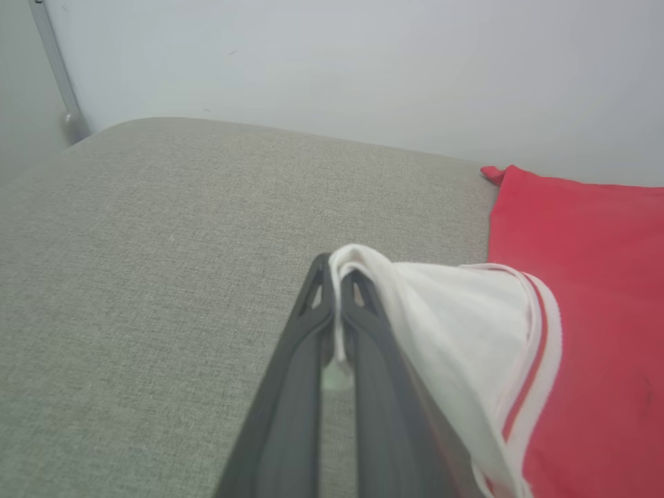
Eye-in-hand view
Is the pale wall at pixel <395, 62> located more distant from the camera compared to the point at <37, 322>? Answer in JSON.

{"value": true}

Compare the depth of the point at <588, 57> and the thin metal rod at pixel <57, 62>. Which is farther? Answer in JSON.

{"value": "thin metal rod at pixel <57, 62>"}

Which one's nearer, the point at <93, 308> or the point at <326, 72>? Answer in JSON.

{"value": "point at <93, 308>"}

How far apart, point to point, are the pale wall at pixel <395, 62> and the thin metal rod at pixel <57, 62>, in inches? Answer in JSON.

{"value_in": 24.6}

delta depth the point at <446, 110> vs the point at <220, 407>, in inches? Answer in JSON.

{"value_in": 15.6}

